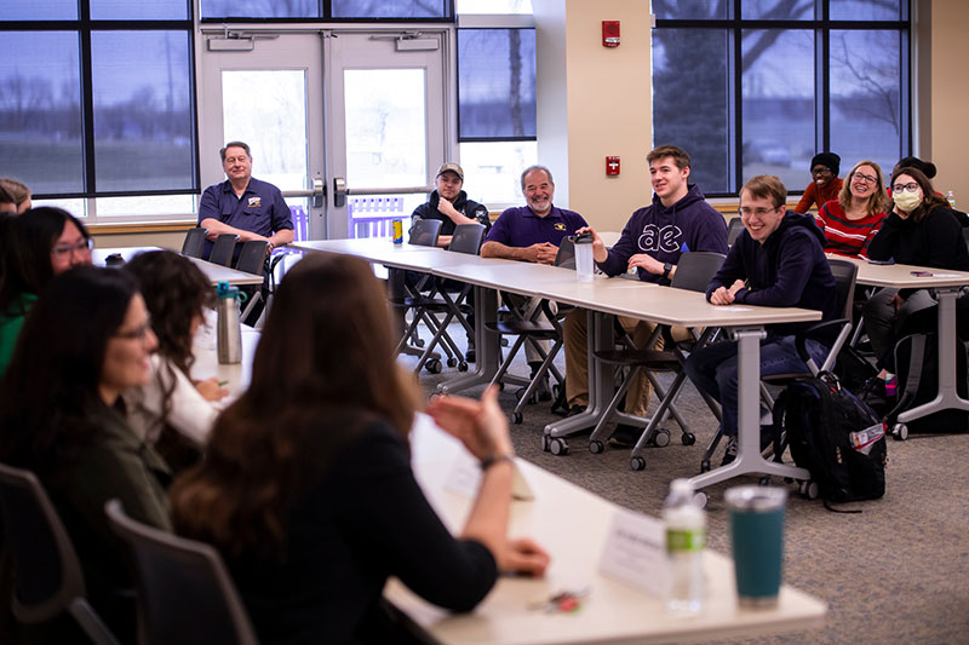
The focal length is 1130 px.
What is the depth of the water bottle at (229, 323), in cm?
361.9
